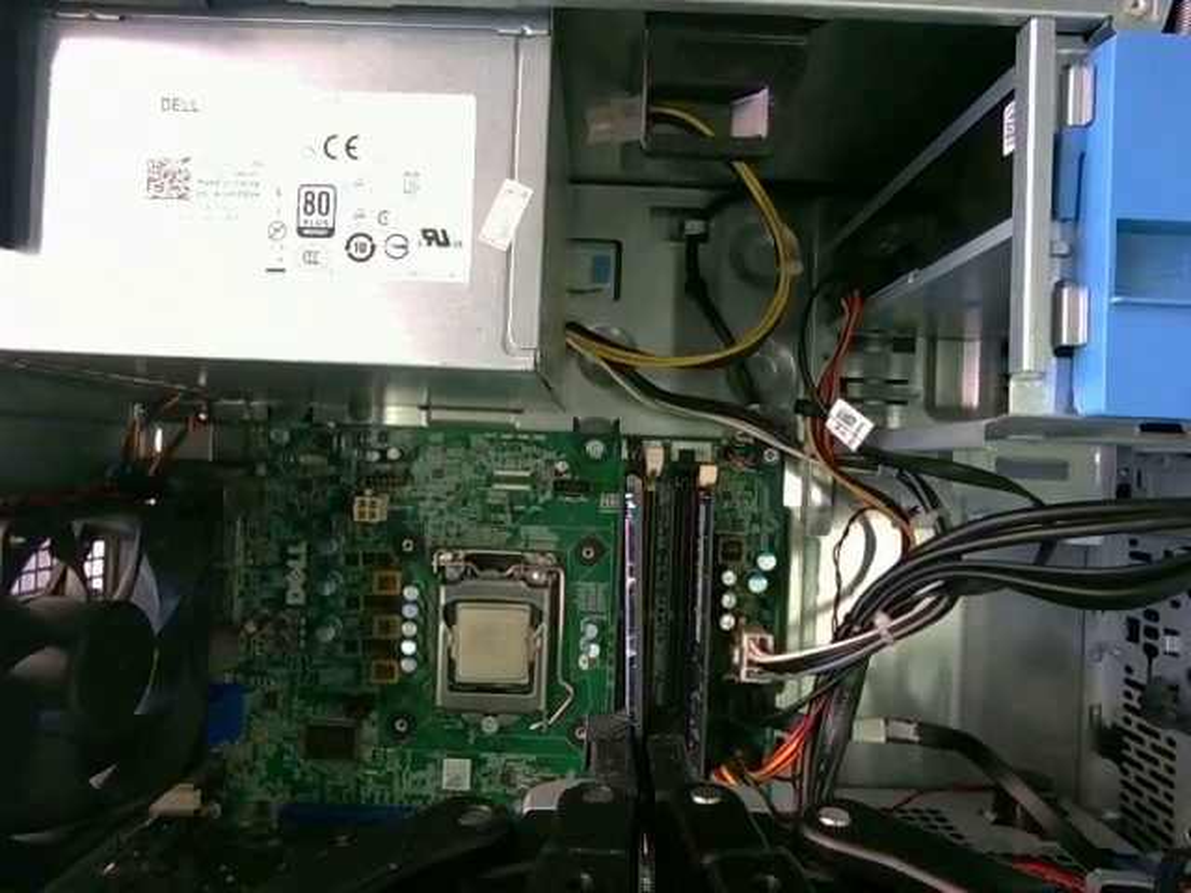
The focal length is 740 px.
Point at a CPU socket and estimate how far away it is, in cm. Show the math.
Pixel: (497, 596)
Endpoints: (499, 553), (499, 717)
Size in pixels = 717 - 553 = 164 px
True size ≈ 6.7 cm
Depth = focal length × true size / size in pixels = 740 × 6.7 / 164 = 30.2 cm
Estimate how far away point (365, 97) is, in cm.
16.6
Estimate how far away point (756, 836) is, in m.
0.096
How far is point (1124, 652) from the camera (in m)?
0.311
